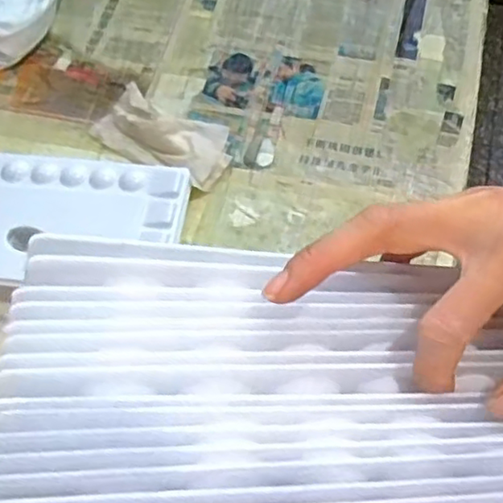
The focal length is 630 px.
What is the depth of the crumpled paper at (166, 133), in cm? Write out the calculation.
Endpoints: (109, 108), (226, 167)
Actual size ≈ 16.4 cm
Size in pixels = √((226 - 109)² + (167 - 108)²) = 131 px
Distance from the camera = focal length × actual size / size in pixels = 630 × 16.4 / 131 = 78.9 cm
